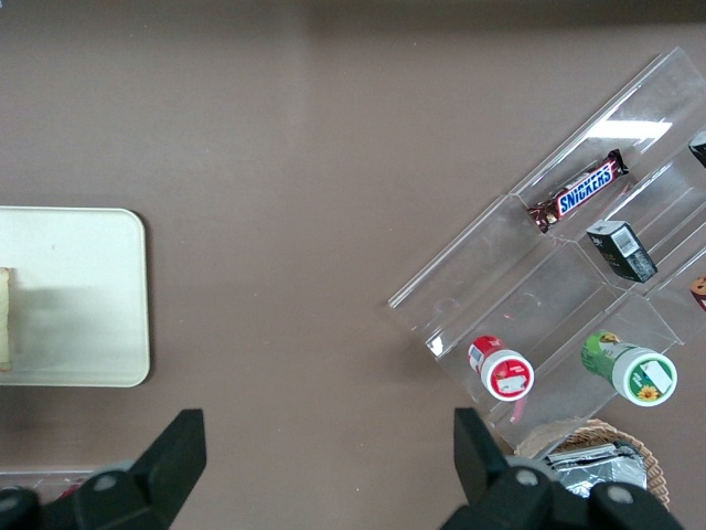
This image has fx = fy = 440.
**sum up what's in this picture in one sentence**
A robot gripper is over a brownish-grey table with a pale tray on the left, and on the right a clear divided organiser holding a wrapped candy bar, small boxes and two round containers, next to a wicker basket with a foil packet.

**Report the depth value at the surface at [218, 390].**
Maybe 63.2 centimetres.

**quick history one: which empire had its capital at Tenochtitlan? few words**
The Aztec Empire

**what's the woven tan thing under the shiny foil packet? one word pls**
Basket

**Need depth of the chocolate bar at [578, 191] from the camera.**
It's about 55.0 centimetres away.

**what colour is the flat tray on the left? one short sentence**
The tray is white.

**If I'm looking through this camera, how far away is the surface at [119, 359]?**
Estimated at 62.6 centimetres.

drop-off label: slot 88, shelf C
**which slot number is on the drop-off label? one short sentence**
The drop-off label says slot 88.

